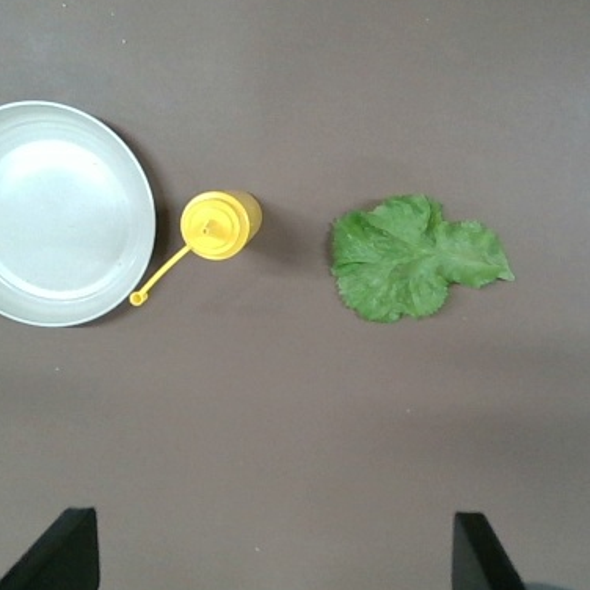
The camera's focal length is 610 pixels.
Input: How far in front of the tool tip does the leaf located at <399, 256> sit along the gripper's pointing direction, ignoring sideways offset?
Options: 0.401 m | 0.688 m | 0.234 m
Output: 0.401 m
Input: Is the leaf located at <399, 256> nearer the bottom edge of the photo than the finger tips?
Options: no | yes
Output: no
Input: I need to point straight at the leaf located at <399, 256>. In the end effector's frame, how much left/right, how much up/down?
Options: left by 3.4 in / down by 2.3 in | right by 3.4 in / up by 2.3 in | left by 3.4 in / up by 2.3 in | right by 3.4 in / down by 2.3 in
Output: right by 3.4 in / up by 2.3 in
